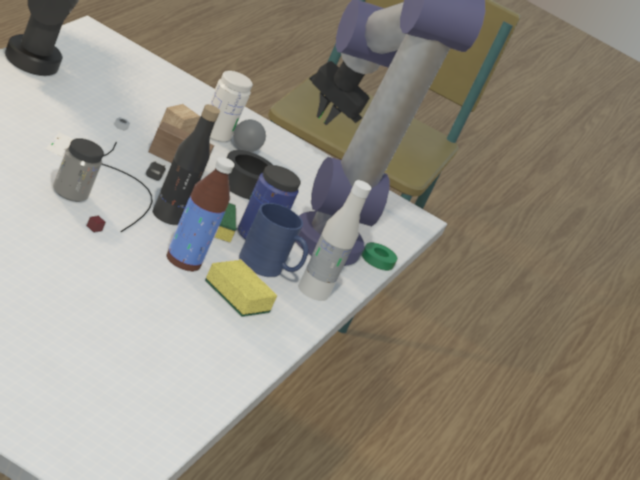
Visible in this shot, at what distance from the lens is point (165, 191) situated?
10.776 feet

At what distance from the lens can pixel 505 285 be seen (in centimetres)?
535.3

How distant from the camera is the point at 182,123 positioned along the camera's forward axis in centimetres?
358.3

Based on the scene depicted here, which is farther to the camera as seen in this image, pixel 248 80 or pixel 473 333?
pixel 473 333

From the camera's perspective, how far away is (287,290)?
3.27 metres

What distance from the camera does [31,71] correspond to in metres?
3.60

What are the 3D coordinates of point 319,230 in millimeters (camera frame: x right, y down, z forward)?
(-1, -18, 3427)

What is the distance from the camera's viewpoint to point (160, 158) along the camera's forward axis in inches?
138.38

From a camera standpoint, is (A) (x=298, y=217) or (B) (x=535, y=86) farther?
(B) (x=535, y=86)

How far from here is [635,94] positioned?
729.0 cm

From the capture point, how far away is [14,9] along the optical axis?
222.03 inches

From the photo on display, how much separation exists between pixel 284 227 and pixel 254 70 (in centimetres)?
279.6

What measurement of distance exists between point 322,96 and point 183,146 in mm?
474

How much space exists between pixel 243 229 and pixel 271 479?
886mm

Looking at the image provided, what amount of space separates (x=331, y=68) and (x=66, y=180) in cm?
65.6

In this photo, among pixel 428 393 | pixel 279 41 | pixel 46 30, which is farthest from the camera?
pixel 279 41

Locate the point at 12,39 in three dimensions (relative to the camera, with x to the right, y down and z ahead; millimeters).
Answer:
(-609, -397, 3621)
